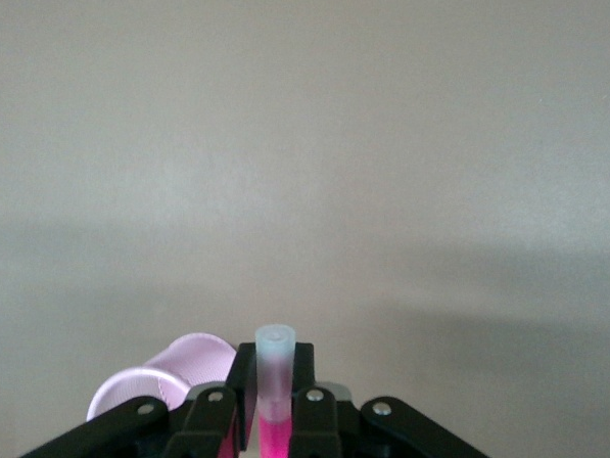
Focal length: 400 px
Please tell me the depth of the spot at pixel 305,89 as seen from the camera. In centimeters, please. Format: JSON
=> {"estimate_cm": 34.0}
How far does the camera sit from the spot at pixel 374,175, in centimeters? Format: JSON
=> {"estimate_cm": 33.5}
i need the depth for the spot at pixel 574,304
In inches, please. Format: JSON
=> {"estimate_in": 12.5}
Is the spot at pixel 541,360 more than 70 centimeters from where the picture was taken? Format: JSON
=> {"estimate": false}
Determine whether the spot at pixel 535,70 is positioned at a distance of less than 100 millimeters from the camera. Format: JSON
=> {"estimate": false}
